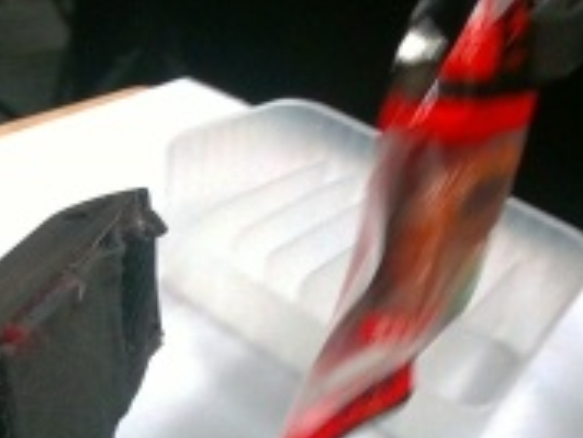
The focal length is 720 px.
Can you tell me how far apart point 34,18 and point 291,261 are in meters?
2.413

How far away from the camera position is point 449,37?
159mm

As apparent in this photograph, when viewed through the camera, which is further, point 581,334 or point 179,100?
point 179,100

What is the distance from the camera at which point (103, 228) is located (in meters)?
0.089

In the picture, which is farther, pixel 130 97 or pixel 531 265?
pixel 130 97

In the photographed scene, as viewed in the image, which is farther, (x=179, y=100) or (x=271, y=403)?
(x=179, y=100)

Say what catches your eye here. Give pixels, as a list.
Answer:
- clear plastic tray (248, 189)
- packet (423, 212)

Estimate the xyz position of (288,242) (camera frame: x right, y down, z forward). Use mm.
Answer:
(-1, 13, 399)

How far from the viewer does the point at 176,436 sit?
354mm

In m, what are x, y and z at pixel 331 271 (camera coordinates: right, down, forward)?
(0.022, 0.028, 0.388)

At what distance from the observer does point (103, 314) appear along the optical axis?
8.5 centimetres

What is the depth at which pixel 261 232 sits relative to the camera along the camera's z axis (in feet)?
1.343

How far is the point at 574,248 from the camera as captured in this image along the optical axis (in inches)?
15.94

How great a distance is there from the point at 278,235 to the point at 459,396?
5.52 inches

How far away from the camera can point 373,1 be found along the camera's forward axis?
1.205 metres

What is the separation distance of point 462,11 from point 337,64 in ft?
3.827

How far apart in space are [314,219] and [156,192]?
0.462ft

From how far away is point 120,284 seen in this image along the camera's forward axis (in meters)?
0.090
